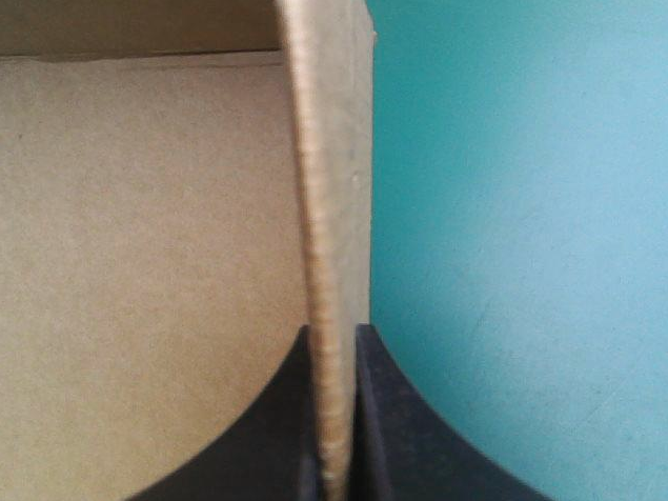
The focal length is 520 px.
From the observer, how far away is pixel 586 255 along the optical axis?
1.130 ft

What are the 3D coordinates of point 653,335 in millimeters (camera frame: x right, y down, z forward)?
(194, 51, 322)

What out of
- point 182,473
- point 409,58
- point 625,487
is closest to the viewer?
point 182,473

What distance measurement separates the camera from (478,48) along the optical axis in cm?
40.6

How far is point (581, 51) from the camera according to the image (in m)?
0.38

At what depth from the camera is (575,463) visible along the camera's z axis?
1.033 ft

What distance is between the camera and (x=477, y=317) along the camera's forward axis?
0.35m

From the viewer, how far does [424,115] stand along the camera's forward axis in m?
0.41

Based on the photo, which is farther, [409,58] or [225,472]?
[409,58]

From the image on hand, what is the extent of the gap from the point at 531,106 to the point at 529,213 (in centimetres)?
8.3

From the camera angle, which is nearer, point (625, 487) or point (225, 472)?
point (225, 472)

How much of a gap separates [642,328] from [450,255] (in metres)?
0.12

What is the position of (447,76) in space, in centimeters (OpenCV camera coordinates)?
(9.0, -13.8, 40.8)

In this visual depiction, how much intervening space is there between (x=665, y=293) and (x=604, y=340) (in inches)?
1.86

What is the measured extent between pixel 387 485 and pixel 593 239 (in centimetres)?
32.8

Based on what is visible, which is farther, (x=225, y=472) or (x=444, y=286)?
(x=444, y=286)

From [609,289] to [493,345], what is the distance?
8.0 centimetres

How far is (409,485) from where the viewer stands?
0.06 meters

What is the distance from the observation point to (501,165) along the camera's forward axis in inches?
14.83

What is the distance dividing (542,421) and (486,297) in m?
0.08

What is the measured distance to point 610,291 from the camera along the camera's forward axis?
33.5 centimetres

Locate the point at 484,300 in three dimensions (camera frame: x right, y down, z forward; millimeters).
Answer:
(102, 34, 355)

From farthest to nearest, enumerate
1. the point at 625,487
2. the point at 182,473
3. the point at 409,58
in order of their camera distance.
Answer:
the point at 409,58 > the point at 625,487 > the point at 182,473
